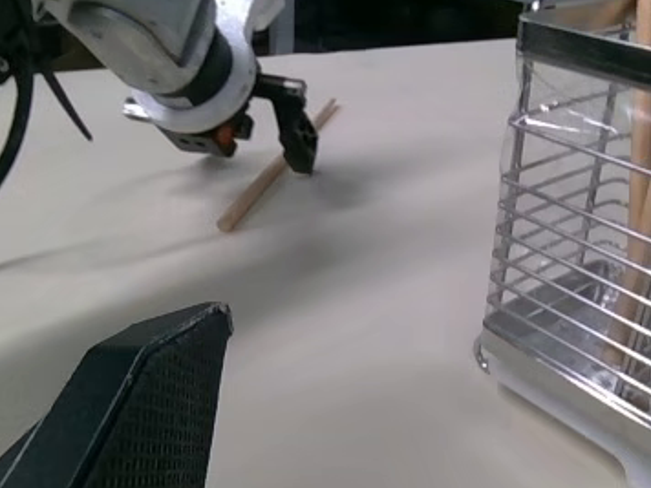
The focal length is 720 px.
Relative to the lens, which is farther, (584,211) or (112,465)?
(584,211)

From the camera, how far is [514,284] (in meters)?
0.270

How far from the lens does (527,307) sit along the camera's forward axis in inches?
10.59

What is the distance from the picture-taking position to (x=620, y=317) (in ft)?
0.752

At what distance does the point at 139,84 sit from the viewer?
1.241ft

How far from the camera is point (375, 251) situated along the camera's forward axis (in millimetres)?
395

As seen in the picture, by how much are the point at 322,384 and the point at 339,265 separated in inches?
3.92

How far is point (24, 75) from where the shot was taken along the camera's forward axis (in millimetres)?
272

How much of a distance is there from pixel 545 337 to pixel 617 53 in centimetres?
11.4

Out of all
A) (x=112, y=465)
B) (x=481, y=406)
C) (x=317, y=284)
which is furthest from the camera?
(x=317, y=284)

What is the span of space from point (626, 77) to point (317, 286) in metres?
0.202

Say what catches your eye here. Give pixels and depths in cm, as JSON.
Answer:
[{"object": "loose chopstick", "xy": [275, 169], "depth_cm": 49.2}]

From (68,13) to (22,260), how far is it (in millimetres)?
136

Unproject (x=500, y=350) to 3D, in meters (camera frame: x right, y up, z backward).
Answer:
(0.068, -0.042, -0.277)

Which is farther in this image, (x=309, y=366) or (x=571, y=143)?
(x=309, y=366)

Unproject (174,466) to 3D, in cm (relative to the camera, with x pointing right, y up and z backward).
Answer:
(-1.6, -2.4, -7.8)

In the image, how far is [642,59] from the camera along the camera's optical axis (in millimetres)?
186

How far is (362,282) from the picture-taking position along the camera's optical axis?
1.200 feet
